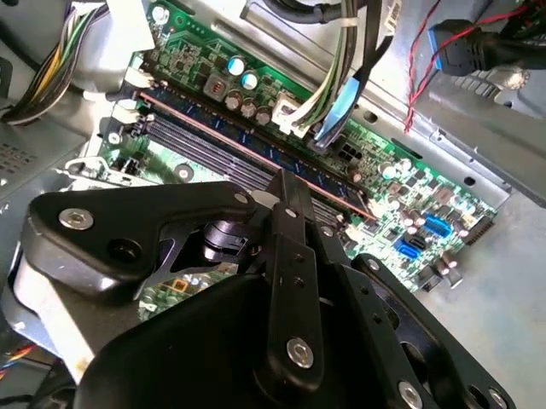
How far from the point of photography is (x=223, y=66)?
176 mm

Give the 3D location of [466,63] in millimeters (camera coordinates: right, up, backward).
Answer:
(84, 61, -144)

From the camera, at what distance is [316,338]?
0.07m

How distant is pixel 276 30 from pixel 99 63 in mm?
99

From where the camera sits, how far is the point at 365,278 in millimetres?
98

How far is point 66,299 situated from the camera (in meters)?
0.06

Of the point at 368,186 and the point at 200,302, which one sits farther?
the point at 368,186

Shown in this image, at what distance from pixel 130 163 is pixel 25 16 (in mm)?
89

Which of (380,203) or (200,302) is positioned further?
(380,203)

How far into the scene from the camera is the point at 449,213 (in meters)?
0.22

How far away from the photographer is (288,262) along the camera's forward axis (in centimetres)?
8.8

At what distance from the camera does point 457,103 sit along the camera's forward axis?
0.527 feet

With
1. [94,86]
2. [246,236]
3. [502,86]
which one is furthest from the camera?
[94,86]

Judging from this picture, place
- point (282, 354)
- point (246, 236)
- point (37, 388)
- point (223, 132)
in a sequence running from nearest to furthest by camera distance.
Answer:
1. point (282, 354)
2. point (246, 236)
3. point (223, 132)
4. point (37, 388)

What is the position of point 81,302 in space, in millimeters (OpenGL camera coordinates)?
(-37, -19, -65)

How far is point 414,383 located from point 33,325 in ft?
0.27

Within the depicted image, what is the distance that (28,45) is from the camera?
0.587 feet

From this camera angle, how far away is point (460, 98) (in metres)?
0.16

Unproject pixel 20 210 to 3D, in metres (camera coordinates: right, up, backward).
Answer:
(-0.119, -0.003, -0.158)

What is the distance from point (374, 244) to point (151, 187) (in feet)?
0.60

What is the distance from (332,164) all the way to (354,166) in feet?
0.04

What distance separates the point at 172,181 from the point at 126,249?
0.14m

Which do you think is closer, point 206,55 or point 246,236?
point 246,236
